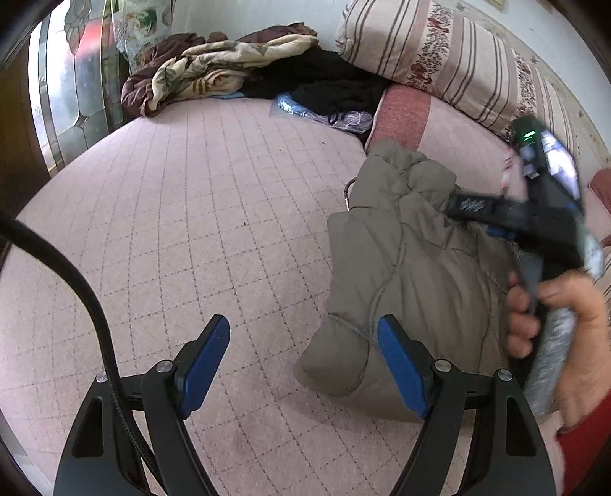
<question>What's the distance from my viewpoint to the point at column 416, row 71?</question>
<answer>376 millimetres</answer>
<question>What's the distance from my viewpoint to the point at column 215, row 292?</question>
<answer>201 millimetres</answer>
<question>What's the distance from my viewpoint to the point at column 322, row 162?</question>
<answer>386 millimetres</answer>
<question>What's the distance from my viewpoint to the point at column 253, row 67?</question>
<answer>453 millimetres</answer>
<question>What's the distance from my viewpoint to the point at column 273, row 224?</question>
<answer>271 millimetres</answer>
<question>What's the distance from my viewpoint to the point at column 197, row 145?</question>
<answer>339 millimetres</answer>
